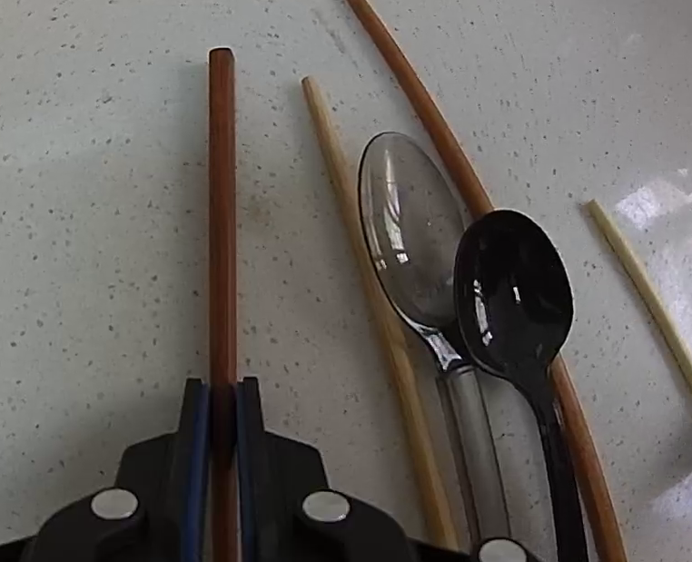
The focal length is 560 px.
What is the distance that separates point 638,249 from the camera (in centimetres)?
16.4

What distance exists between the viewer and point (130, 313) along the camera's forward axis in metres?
0.128

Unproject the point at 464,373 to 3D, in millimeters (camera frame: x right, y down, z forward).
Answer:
(29, 22, 134)

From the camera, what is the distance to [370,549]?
70mm

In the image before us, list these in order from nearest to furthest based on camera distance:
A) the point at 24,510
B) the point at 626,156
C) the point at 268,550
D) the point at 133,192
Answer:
the point at 268,550
the point at 24,510
the point at 133,192
the point at 626,156

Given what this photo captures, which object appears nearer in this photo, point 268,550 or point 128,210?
point 268,550

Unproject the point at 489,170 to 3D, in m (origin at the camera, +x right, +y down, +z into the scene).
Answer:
(0.043, -0.032, 0.158)

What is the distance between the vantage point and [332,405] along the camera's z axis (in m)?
0.134

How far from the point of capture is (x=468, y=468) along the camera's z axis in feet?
0.435

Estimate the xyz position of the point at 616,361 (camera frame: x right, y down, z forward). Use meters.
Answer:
(0.082, 0.024, 0.153)

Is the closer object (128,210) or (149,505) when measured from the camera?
(149,505)

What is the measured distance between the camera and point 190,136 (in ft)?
0.466

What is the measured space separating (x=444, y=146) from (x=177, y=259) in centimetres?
8.0

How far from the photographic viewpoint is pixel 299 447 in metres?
0.096

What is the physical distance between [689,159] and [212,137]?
173 millimetres

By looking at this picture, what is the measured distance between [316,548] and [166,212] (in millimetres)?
94

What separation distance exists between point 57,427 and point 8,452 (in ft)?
0.050

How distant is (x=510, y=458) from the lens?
0.458 ft

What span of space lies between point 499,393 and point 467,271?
35 mm

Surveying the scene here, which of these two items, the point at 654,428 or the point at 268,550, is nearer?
the point at 268,550

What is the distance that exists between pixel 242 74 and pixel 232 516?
11.8 centimetres

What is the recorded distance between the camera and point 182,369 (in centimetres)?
12.8

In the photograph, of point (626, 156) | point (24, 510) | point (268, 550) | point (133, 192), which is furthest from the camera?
point (626, 156)
